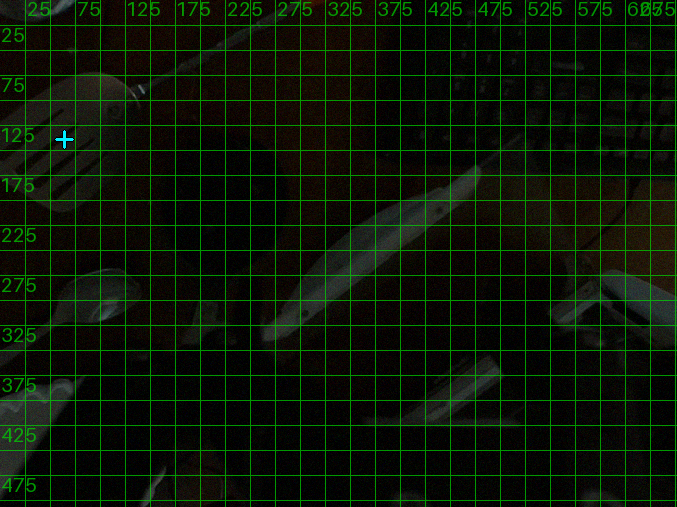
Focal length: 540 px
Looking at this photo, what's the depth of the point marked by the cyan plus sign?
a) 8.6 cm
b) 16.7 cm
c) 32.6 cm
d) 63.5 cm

c

